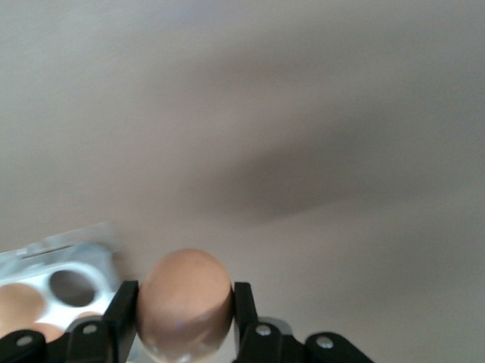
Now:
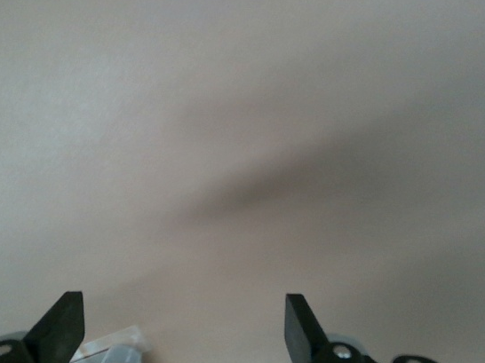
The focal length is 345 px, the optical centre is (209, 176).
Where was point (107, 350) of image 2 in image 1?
[73, 245]
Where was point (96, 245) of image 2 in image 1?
[68, 123]
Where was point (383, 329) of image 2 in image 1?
[370, 252]
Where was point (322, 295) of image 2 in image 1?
[314, 209]
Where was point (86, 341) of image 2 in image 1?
[50, 234]
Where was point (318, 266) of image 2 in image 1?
[316, 176]
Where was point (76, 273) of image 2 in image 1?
[42, 155]
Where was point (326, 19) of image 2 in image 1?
out of view
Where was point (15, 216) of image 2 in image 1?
out of view
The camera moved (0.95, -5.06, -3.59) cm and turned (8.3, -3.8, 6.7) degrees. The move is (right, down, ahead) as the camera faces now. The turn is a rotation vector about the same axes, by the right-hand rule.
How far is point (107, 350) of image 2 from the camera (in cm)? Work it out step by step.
Match in image 1: (73, 245)
Lens distortion: small
Without the rotation = (73, 245) rotated by (-8.3, 3.8, -6.7) degrees = (106, 311)
Parallax in y = 311 - 350 = -39 px
Pixels from centre = 311 - 176 = 135 px
Depth = (focal length * move down - pixels from centre * move ahead) / parallax = (345 * (-5.06) - 135 * (-3.59)) / (-39) = (-1745.7 - (-484.65)) / (-39) = -1261.05 / (-39) = 32.3 cm
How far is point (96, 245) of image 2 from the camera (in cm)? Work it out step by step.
Match in image 1: (68, 123)
Lens distortion: small
Without the rotation = (68, 123) rotated by (-8.3, 3.8, -6.7) degrees = (93, 189)
Parallax in y = 189 - 245 = -56 px
Pixels from centre = 189 - 176 = 13 px
Depth = (focal length * move down - pixels from centre * move ahead) / parallax = (345 * (-5.06) - 13 * (-3.59)) / (-56) = (-1745.7 - (-46.67)) / (-56) = -1699.03 / (-56) = 30.3 cm
